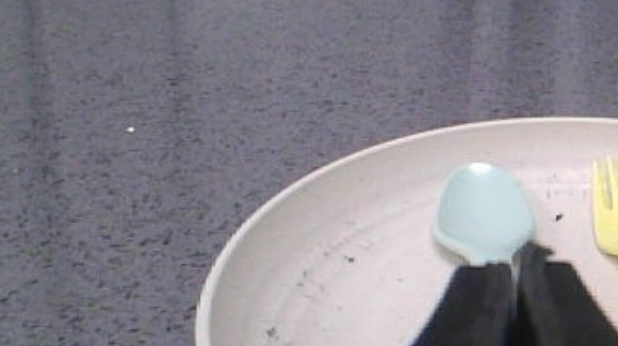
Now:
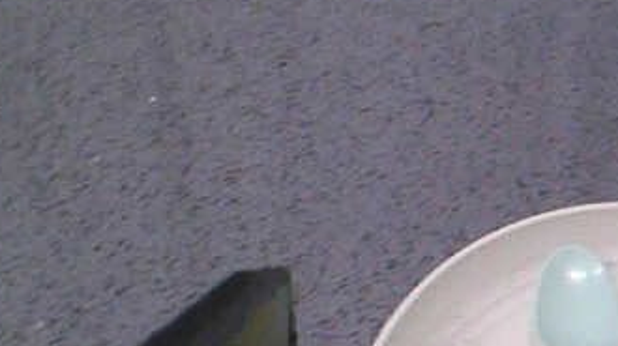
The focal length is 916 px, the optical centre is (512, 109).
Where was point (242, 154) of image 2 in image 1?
[120, 141]
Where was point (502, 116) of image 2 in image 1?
[404, 107]
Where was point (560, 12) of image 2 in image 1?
[464, 45]
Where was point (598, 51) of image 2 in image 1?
[502, 66]
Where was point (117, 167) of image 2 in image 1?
out of view
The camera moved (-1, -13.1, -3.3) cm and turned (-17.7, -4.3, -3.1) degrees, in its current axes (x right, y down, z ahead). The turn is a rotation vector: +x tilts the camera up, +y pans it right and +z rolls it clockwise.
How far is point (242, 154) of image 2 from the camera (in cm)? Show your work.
In image 1: (120, 141)
Lens distortion: small
Without the rotation = (120, 141) rotated by (17.7, 4.3, 3.1) degrees = (192, -165)
Disparity in y = -165 - 154 = -319 px
Pixels from centre = -165 - 109 = -274 px
Depth = (focal length · move down - pixels from centre · move ahead) / disparity = (916 · (-13.1) - (-274) · (-3.3)) / (-319) = (-11999.6 - 904.2) / (-319) = -12903.8 / (-319) = 40.5 cm
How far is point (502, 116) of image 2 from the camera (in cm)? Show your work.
In image 1: (404, 107)
Lens distortion: small
Without the rotation = (404, 107) rotated by (17.7, 4.3, 3.1) degrees = (478, -189)
Disparity in y = -189 - 116 = -305 px
Pixels from centre = -189 - 109 = -298 px
Depth = (focal length · move down - pixels from centre · move ahead) / disparity = (916 · (-13.1) - (-298) · (-3.3)) / (-305) = (-11999.6 - 983.4) / (-305) = -12983 / (-305) = 42.6 cm
